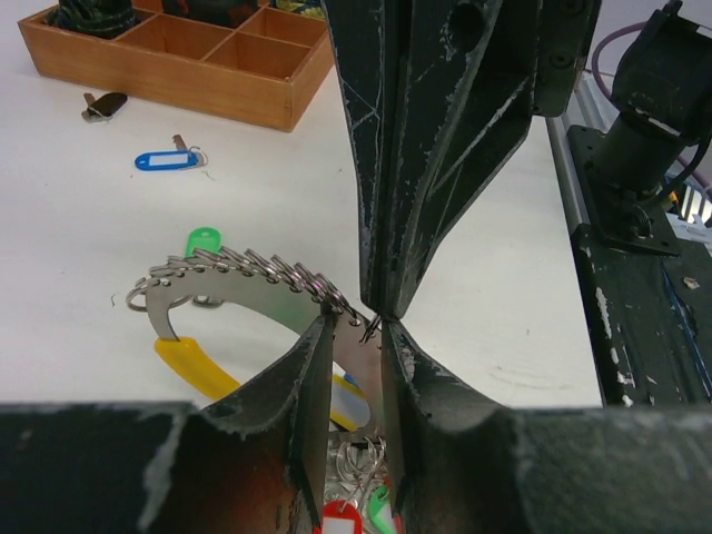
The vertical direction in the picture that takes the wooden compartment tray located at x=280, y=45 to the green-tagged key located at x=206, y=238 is down.
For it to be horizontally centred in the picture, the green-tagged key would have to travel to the right.
